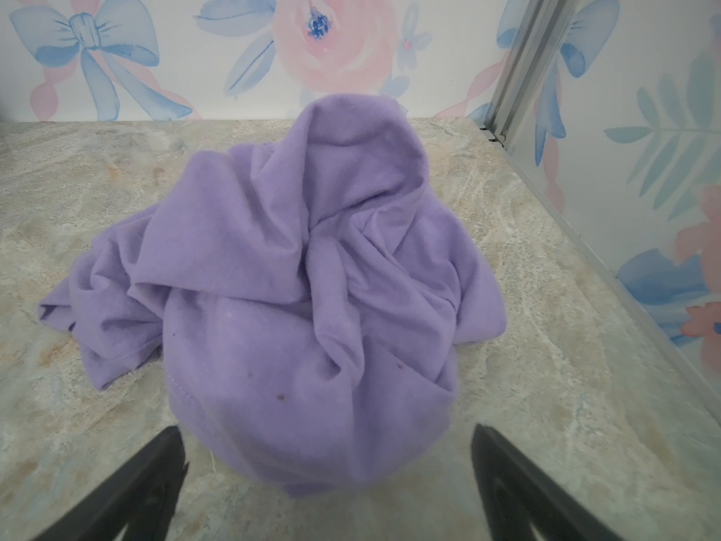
the lavender cloth at (294,280) camera depth	5.3 inches
farther target (pixel (498,413), pixel (560,143))	pixel (560,143)
farthest of pixel (471,22) and pixel (20,384)	pixel (471,22)
